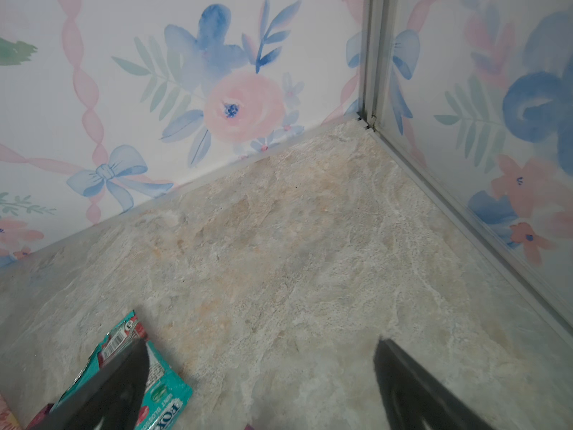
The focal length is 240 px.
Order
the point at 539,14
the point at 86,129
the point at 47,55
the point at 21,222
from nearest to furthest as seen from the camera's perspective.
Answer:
1. the point at 539,14
2. the point at 47,55
3. the point at 86,129
4. the point at 21,222

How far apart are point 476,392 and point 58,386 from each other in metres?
0.487

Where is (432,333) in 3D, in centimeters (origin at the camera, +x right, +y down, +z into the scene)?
(15.0, 11.5, 26.7)

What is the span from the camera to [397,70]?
0.413 meters

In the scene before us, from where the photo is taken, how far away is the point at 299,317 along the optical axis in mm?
295

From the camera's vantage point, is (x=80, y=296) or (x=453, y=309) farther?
(x=80, y=296)

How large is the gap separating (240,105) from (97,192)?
12.47 inches

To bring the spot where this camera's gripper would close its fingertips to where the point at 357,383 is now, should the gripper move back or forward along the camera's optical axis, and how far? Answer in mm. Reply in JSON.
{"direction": "forward", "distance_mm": 159}

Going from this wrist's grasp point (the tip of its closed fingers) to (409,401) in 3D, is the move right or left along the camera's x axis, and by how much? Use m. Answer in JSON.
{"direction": "right", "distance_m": 0.050}

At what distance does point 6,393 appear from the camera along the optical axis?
300 millimetres

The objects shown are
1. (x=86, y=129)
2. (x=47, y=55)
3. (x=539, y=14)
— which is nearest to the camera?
(x=539, y=14)

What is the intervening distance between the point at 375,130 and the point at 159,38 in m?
0.397

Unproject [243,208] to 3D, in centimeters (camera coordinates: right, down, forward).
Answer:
(-7.5, -1.0, 40.2)

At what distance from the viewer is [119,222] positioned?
1.439ft

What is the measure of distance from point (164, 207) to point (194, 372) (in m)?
0.276

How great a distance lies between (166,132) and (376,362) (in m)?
0.435

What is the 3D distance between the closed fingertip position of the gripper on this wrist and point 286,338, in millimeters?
210

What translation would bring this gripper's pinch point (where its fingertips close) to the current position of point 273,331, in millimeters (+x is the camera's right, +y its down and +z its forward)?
(-7, 82, 197)

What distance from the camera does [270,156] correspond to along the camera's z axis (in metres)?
0.457

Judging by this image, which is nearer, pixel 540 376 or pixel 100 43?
pixel 540 376

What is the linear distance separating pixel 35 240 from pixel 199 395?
1.581 ft

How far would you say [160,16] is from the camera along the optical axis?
301mm

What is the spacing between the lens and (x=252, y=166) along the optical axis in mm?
451

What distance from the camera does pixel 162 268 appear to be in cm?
36.7

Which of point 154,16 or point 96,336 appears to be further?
point 96,336

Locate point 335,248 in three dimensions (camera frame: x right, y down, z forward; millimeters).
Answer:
(64, 43, 335)

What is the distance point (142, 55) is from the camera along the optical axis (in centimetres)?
32.1
